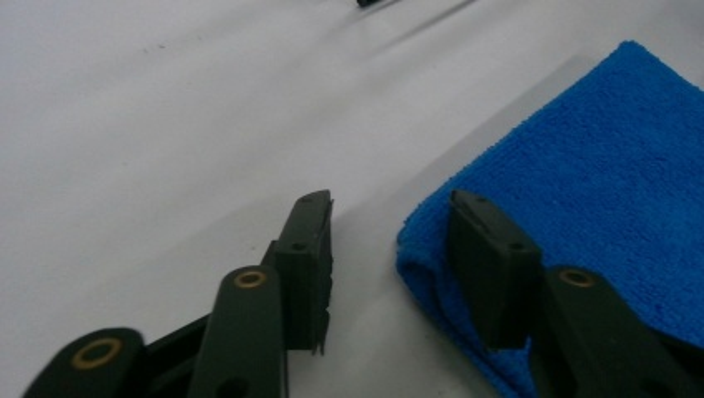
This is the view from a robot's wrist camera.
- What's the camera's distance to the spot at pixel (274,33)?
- 6 inches
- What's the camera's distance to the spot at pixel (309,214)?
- 3 inches
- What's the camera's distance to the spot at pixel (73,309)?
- 4 inches
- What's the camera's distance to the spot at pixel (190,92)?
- 5 inches
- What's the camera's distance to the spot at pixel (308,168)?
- 5 inches
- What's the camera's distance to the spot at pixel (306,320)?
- 3 inches
